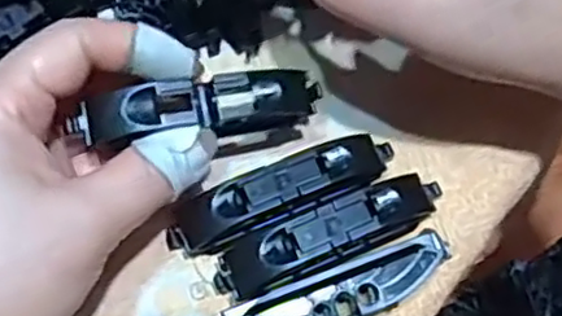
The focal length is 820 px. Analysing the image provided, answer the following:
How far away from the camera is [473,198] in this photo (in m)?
0.29

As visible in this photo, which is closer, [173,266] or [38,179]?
[38,179]

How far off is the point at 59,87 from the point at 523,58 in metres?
0.14

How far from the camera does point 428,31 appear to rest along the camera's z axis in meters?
0.23

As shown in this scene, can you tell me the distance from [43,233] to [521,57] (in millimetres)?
141

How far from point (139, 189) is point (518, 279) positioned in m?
0.82

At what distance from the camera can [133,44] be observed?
0.25m

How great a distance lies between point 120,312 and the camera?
27.5cm

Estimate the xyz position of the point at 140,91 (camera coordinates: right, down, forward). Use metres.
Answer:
(-0.043, -0.021, 0.257)

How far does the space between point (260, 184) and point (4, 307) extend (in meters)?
0.09

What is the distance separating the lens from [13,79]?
0.23 m

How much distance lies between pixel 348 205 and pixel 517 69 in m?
0.07

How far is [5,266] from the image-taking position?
21.4 centimetres

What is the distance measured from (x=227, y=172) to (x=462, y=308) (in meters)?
0.71

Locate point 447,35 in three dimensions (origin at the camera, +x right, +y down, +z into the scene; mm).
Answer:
(48, -35, 231)

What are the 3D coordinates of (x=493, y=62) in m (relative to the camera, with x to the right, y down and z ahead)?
(0.062, -0.028, 0.233)

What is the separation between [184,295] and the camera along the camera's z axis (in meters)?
0.28

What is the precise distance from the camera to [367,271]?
0.27 meters

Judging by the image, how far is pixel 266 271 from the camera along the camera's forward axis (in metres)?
0.27
